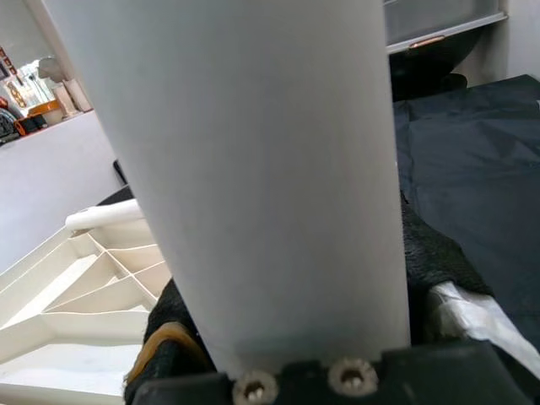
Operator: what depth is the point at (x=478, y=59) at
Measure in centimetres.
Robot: Around 75.1 cm.
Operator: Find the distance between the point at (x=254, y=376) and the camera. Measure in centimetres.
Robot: Close to 6.1 cm.
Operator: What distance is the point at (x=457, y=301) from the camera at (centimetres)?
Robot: The camera is 6.5 cm from the point at (x=457, y=301).
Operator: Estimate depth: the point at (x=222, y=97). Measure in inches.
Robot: The depth is 1.7 in.
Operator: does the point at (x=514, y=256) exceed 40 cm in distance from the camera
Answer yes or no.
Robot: no
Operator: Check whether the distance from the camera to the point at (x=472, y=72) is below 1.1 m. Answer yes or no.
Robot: yes
